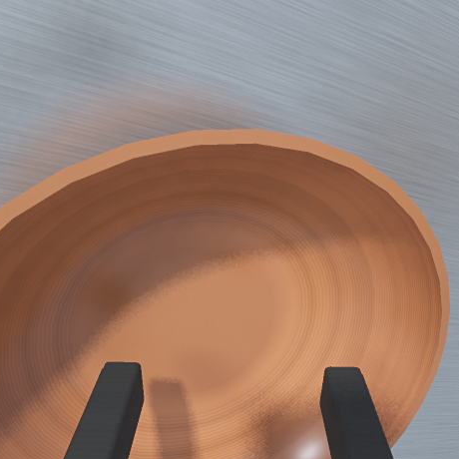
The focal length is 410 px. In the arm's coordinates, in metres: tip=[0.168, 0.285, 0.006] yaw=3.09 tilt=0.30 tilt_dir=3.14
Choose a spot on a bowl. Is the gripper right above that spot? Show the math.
Bowl: at (188, 300)
Going straight down, the gripper lands at: (207, 320)
Gap right in the image ≈ -0.007 m
Gap up in the image ≈ 0.010 m
Image right, in the arm's axes = (cos(yaw), sin(yaw)) = (cos(3.09), sin(3.09)) = (-0.999, 0.052)
Image up, in the arm's axes = (-sin(yaw), cos(yaw)) = (-0.052, -0.999)
Move = gap right * image right + gap up * image up = -0.007 * (-0.999, 0.052) + 0.010 * (-0.052, -0.999) = (0.006, -0.010) m
New position = tip + move = (0.168, 0.285) + (0.006, -0.010) = (0.174, 0.275) m
Distance to move = sqrt(0.006^2 + (-0.010)^2) = 0.012 m
Lined up (within 0.02 m)? 0.012 < 0.02, so yes
